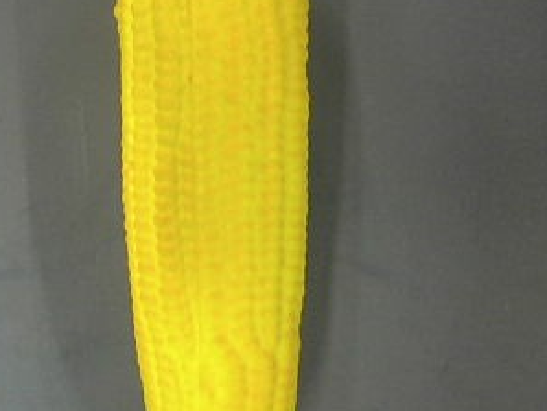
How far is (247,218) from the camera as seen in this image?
0.22 meters

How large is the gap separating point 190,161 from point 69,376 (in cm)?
8.5

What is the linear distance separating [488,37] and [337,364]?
0.11m

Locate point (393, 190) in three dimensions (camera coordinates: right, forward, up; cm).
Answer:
(3.6, 26.6, 0.5)

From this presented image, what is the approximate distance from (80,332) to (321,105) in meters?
0.10

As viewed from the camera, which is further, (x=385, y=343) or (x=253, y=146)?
(x=385, y=343)

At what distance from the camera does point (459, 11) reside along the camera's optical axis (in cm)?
26.3

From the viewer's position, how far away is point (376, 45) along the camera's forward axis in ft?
0.85

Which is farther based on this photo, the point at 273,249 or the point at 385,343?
the point at 385,343

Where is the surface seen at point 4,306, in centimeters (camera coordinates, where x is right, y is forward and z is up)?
(-8.0, 24.8, -3.0)

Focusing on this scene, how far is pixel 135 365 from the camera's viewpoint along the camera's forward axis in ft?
0.85

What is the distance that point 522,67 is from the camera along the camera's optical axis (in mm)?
268

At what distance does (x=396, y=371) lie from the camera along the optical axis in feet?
0.89

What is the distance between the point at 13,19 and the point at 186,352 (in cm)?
10.8

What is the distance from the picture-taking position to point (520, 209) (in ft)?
0.90

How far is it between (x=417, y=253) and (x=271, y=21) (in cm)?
9.4

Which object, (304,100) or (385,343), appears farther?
(385,343)

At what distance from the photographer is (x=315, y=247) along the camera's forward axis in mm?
264

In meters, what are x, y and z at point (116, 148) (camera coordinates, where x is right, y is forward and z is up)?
(-0.046, 0.250, 0.017)

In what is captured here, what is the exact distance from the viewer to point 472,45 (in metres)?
0.27

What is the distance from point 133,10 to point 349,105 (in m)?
0.08
